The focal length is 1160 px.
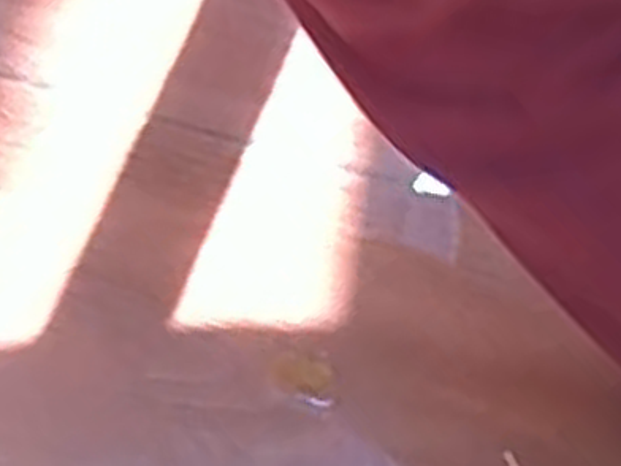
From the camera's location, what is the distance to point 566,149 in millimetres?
292

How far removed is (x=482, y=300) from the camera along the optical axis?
0.42 metres

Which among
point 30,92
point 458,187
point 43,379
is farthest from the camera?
point 30,92

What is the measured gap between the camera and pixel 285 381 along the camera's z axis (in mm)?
397

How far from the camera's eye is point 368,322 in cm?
41.2

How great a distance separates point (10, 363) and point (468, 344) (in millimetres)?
161

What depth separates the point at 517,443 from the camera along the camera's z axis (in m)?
0.40

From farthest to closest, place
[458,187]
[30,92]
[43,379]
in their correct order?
[30,92] > [43,379] > [458,187]

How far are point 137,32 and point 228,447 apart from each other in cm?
17.0

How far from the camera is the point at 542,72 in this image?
28.3cm

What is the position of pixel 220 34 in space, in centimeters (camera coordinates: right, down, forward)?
(-3.5, -7.8, 45.5)

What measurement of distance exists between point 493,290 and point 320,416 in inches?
3.13

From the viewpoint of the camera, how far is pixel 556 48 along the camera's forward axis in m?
0.28

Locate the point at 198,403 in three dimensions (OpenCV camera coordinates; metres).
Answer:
(-0.038, 0.058, 0.390)

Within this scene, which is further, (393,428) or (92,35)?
(92,35)

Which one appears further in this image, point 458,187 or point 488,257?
point 488,257

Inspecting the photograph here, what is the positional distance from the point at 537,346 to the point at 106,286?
0.15 metres

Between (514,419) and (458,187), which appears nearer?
(458,187)

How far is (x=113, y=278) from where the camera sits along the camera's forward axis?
0.41 meters

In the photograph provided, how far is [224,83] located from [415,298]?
0.11 metres

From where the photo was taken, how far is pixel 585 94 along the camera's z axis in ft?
0.93

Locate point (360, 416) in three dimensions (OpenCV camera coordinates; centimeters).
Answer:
(1.7, 6.3, 39.7)

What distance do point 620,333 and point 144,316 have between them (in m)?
0.16
